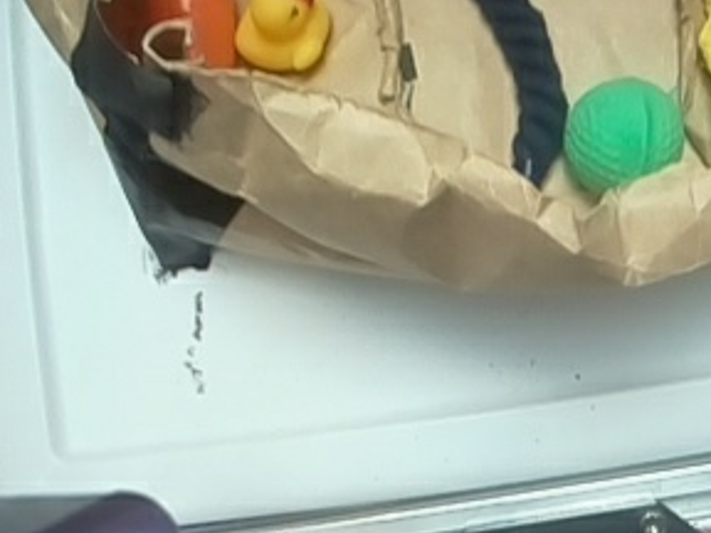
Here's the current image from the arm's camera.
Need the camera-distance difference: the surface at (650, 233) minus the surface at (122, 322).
-0.123 m.

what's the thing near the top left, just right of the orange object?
It's a yellow rubber duck.

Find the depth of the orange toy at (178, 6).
0.290 m.

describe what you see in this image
A crumpled brown paper container with black tape on one corner sits on a white surface, holding a rubber duck, a ball, a dark rope and some other items.

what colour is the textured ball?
green

